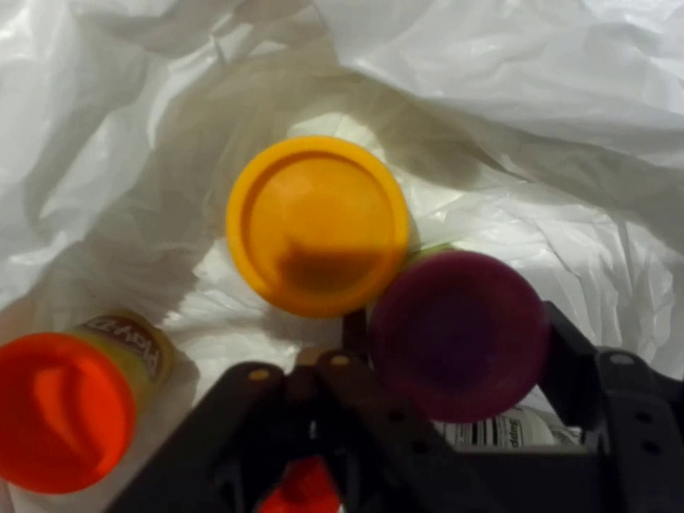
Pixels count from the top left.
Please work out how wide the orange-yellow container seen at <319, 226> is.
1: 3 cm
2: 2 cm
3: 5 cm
3: 5 cm
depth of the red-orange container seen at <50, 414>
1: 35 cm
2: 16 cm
2: 16 cm
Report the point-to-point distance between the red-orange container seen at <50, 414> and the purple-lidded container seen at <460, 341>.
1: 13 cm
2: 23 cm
1: 13 cm
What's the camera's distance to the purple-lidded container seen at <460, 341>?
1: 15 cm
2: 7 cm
1: 15 cm
